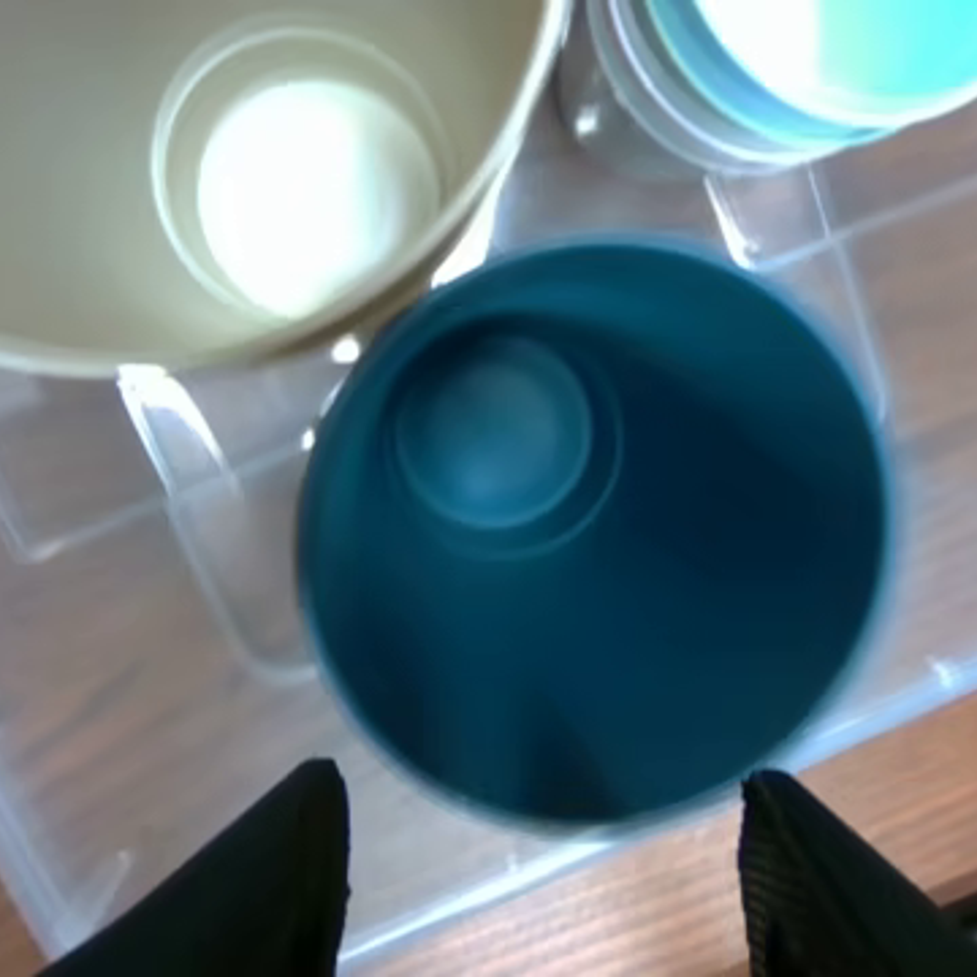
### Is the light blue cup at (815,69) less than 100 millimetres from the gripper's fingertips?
No.

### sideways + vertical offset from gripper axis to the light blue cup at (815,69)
Right by 47 millimetres, then up by 71 millimetres.

